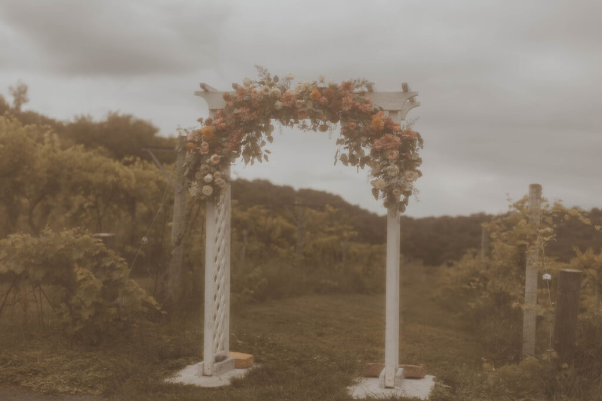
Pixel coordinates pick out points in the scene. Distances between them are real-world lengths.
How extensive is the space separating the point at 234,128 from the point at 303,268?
31.4ft

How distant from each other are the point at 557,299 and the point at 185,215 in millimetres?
5218

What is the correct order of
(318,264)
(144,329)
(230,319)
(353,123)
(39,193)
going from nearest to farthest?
1. (353,123)
2. (144,329)
3. (230,319)
4. (39,193)
5. (318,264)

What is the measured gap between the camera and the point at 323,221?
16797 millimetres

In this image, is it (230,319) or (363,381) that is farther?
(230,319)

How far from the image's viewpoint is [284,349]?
261 inches

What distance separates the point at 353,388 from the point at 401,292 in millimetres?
13266

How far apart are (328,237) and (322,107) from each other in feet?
37.3

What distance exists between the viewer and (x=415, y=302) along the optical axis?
607 inches

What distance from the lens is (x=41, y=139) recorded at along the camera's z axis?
1290cm

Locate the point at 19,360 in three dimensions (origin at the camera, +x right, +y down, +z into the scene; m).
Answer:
(-2.77, 1.58, 5.24)

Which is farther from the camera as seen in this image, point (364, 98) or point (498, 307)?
point (498, 307)

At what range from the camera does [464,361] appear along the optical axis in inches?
266

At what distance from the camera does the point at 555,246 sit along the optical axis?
8.44 meters

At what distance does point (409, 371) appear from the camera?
541 cm

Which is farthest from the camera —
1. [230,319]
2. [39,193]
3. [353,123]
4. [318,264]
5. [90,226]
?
[318,264]

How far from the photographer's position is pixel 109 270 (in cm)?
591

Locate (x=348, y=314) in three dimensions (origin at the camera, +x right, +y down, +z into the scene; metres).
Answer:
(0.95, 2.27, 10.55)

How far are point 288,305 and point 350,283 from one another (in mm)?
4984

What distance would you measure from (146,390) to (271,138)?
263 cm

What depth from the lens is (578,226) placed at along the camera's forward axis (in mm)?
7195

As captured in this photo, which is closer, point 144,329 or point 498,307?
point 144,329

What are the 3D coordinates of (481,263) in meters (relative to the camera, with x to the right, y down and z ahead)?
(3.98, 1.40, 11.75)
